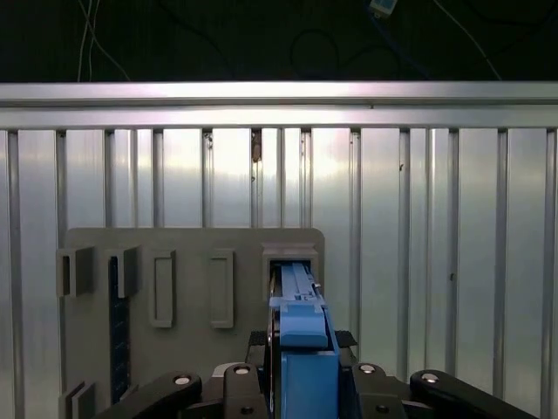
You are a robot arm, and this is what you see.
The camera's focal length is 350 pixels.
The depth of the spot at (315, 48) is 106 centimeters.
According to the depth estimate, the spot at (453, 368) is 28 centimeters from the camera.
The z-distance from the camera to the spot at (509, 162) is 27 centimeters.
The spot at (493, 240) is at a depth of 28 centimeters.
